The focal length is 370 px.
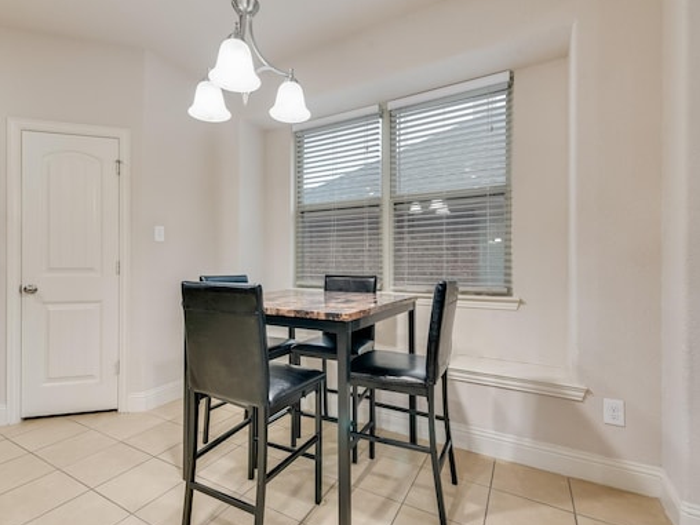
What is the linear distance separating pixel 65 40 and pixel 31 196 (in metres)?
1.16

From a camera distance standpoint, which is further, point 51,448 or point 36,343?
point 36,343

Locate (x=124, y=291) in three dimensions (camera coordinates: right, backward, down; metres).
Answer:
(-1.71, -2.66, 0.22)

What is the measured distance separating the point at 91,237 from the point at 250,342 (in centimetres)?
205

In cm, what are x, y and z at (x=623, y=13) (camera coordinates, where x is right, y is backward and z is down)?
(133, -194, -122)

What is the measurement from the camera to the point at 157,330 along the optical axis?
9.21 ft

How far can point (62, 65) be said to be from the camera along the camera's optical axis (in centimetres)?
251

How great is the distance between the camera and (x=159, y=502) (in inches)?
65.1

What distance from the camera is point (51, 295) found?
8.16 feet

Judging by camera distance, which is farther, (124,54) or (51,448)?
(124,54)

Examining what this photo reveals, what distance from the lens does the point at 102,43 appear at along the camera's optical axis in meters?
2.60

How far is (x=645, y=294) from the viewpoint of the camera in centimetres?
191

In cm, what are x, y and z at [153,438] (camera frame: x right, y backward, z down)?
(-125, -226, 112)

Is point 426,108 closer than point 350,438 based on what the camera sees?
No

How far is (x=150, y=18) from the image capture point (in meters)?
2.38

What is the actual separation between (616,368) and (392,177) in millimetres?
1815

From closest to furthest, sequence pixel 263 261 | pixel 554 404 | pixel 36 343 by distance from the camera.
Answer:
pixel 554 404, pixel 36 343, pixel 263 261

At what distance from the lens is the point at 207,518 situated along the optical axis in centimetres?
156

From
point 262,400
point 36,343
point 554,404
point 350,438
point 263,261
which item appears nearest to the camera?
point 262,400

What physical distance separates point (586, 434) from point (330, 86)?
266 cm

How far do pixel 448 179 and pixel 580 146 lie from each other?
82 cm

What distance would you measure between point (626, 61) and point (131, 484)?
322 centimetres

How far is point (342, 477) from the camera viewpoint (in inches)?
55.7
